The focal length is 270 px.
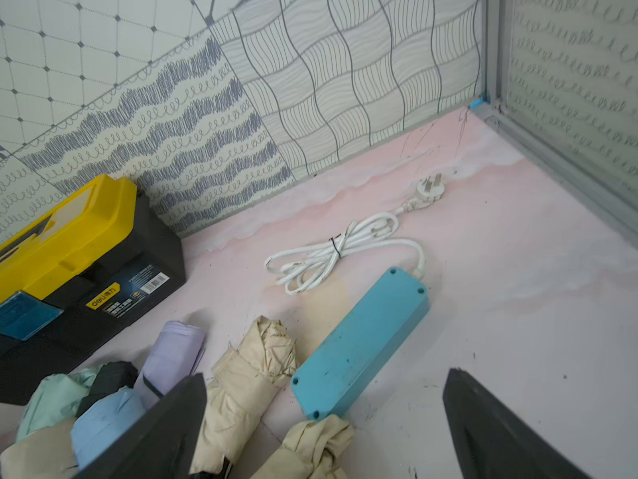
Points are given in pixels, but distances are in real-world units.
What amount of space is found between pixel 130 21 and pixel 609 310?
0.627 metres

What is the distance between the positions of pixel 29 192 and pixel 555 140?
93.5cm

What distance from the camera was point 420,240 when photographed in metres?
0.338

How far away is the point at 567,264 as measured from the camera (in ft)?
0.836

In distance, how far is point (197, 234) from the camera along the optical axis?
0.571 m

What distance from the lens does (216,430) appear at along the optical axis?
0.244 m

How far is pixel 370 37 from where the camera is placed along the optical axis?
0.413m

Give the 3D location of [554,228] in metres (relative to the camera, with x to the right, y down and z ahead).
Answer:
(0.249, -0.011, 0.279)

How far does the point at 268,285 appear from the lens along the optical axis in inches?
15.83

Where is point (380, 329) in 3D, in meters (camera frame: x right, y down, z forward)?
(0.059, 0.080, 0.261)

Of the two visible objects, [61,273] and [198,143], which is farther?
[198,143]

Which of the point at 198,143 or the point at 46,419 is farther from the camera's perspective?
the point at 198,143

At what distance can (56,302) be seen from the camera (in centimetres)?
38.8

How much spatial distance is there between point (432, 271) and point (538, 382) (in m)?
0.126

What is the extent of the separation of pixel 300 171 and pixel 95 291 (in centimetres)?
39.2

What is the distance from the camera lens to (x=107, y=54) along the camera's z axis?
0.390m
